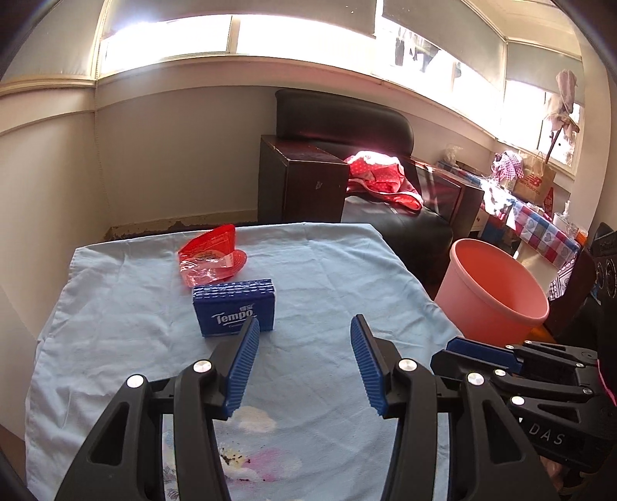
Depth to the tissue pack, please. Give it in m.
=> 0.196 m
